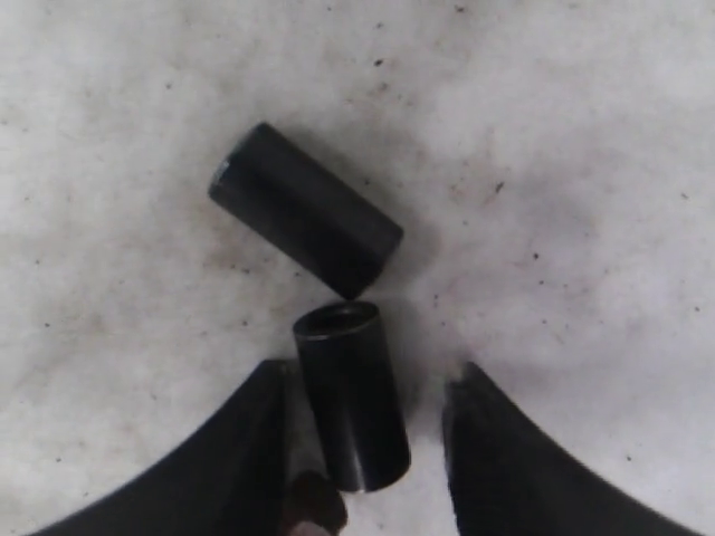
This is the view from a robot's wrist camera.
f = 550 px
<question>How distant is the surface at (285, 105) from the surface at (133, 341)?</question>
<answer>5.9 cm.</answer>
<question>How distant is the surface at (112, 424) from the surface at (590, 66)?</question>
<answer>12.4 cm.</answer>
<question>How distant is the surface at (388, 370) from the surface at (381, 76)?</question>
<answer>5.7 cm.</answer>
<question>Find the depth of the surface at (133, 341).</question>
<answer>11.8 cm.</answer>
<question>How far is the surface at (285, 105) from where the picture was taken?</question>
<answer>10.7 cm.</answer>
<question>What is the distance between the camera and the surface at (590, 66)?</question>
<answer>10.6 cm.</answer>
